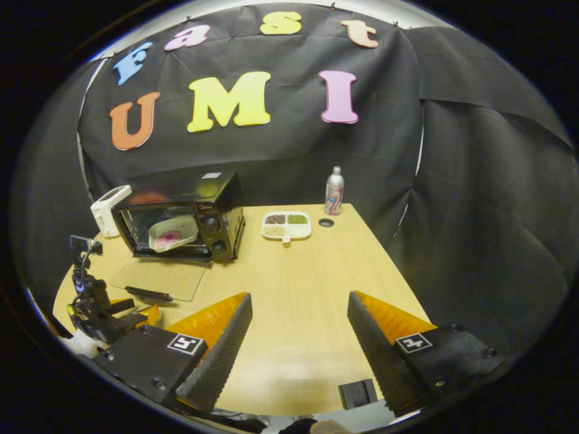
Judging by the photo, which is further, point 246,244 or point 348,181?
point 348,181

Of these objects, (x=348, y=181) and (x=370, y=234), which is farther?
(x=348, y=181)

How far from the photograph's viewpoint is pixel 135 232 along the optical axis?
17.35 inches

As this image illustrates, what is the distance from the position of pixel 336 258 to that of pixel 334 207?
256 millimetres

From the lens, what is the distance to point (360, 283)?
40.5 cm

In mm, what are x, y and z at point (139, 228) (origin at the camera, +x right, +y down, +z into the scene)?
(-465, 37, 457)

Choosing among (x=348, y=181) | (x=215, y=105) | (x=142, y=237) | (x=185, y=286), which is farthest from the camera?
(x=348, y=181)

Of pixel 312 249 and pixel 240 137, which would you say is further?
pixel 240 137

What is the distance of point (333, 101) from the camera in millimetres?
645

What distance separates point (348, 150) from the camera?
75.0 cm

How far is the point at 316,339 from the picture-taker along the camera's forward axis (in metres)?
0.279

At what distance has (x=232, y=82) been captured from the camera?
1.931 ft

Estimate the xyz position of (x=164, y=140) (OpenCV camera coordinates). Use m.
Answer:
(-0.527, -0.367, 0.625)

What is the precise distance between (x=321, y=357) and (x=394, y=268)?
0.322 m

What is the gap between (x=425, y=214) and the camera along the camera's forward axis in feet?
2.428

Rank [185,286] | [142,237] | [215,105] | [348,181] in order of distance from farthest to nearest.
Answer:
[348,181] > [215,105] > [142,237] > [185,286]

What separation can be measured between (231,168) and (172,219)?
0.358 meters

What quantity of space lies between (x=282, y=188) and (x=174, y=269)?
562 millimetres

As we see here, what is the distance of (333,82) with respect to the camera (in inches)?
23.60

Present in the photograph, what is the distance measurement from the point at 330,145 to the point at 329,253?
50.9cm

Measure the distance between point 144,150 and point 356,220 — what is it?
94.4 cm

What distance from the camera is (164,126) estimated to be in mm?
595

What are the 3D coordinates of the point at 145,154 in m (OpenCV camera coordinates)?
(-0.637, -0.314, 0.623)
